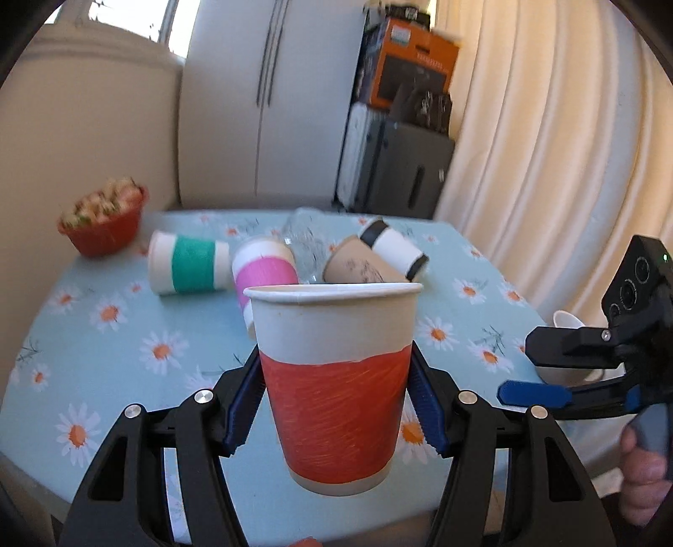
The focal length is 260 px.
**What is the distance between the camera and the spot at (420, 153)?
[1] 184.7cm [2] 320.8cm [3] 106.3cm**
[3]

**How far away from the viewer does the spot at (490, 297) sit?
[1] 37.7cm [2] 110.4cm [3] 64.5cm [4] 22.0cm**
[1]

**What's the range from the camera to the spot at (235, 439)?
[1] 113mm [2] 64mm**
[2]

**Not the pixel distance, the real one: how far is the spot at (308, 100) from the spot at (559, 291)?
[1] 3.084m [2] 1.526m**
[2]

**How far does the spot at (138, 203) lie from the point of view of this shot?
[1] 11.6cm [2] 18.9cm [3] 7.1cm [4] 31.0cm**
[4]

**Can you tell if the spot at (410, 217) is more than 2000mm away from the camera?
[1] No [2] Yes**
[1]

